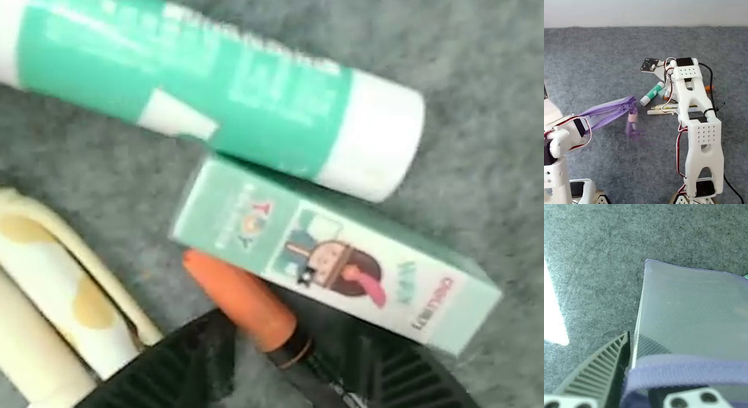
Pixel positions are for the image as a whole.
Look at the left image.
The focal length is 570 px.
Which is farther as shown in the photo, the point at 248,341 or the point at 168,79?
the point at 248,341

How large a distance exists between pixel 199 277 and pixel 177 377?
0.019 m

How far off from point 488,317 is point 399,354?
0.031 meters

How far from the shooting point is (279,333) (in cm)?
11.0

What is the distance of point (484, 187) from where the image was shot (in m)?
0.113

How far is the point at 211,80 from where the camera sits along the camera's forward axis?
8.4cm

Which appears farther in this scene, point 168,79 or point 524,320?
point 524,320

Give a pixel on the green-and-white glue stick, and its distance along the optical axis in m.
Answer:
(149, 66), 0.083 m

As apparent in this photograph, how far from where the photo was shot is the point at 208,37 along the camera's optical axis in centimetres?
8.5

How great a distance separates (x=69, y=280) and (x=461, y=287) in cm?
7.2

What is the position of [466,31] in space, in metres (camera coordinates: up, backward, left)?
(0.031, -0.103, -0.034)

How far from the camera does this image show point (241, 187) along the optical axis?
92 millimetres

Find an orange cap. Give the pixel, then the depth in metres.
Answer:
(236,295), 0.108 metres

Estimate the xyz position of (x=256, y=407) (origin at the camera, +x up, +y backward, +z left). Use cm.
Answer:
(-4.6, -12.8, 0.4)

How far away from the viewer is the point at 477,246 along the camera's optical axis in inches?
4.62

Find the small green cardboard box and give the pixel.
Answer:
(333,253)

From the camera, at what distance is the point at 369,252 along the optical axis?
9.7cm

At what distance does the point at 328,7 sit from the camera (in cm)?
10.1

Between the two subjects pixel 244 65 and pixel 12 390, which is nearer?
pixel 244 65

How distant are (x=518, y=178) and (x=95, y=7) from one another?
8.3 centimetres
